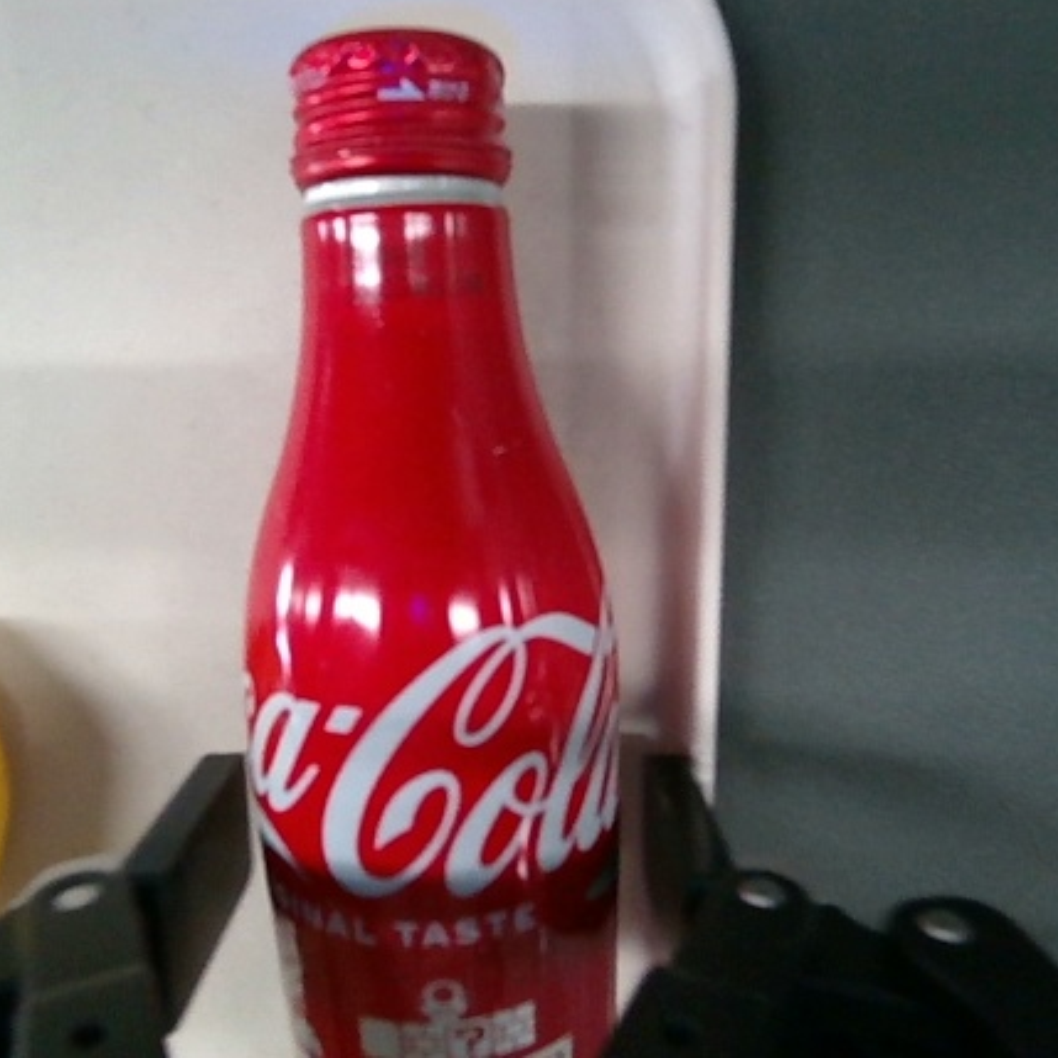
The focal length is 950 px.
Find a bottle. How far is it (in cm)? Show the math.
Position in the image: (430, 637)
Endpoints: (257, 543), (593, 543)
Span in pixels = 593 - 257 = 336 px
Physical span ≈ 4.3 cm
Depth = focal length · physical span / span in pixels = 950 · 4.3 / 336 = 12.2 cm
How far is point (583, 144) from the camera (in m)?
0.151
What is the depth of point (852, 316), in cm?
15.1
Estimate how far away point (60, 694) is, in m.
0.176
